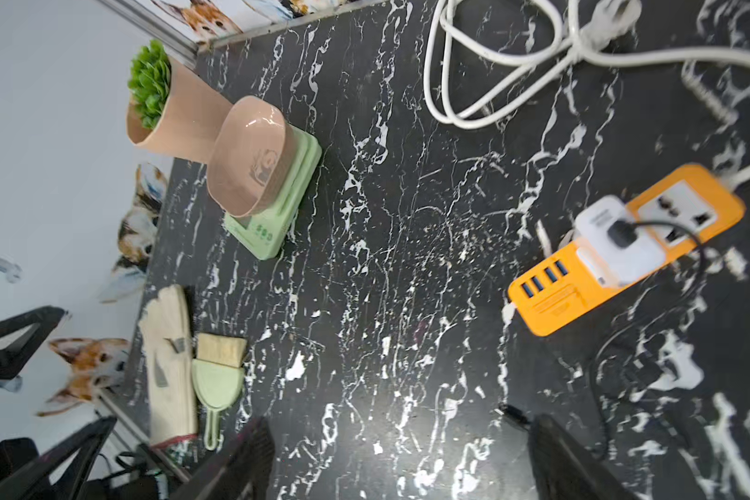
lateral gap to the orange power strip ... 0.12 m to the right
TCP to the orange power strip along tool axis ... 0.15 m
